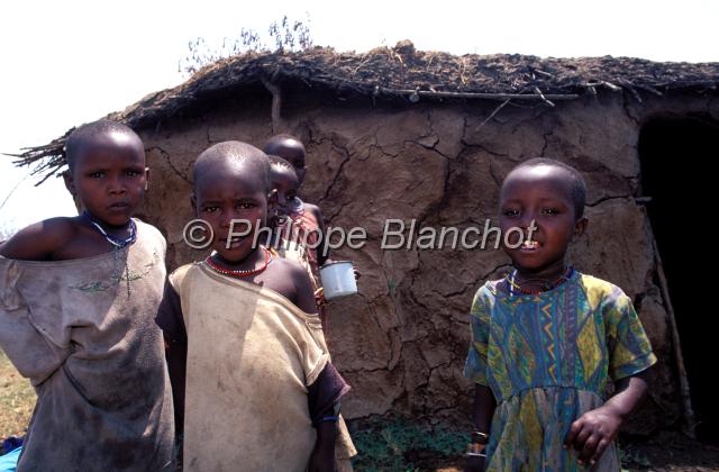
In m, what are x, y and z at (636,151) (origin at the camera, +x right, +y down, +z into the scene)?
(1.73, -0.53, 3.52)

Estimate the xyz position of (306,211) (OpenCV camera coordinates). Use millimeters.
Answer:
(-244, -111, 2578)

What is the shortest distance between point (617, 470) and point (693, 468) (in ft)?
6.77

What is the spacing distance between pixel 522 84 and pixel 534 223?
2.09m

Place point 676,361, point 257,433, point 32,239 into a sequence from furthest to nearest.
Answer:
1. point 676,361
2. point 32,239
3. point 257,433

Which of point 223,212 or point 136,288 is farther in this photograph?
point 136,288

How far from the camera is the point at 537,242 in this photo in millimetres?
1483

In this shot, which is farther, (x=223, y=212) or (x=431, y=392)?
(x=431, y=392)

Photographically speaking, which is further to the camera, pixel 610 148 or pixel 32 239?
pixel 610 148

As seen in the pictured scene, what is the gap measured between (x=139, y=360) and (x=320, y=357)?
65cm

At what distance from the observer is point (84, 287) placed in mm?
1652

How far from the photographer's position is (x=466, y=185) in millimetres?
3492

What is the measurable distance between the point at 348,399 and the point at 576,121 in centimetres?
223

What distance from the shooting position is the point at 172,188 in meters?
3.79

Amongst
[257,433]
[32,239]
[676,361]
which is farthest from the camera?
[676,361]

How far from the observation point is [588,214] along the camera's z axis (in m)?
3.42

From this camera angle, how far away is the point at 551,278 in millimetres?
1532

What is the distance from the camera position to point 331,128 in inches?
140

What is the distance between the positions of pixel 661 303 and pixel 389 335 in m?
1.66

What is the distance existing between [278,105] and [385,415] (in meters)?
2.04

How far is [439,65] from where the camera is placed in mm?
3555

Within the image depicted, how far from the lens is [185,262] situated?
379cm

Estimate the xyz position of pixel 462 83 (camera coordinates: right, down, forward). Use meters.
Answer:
(0.61, -0.91, 3.37)
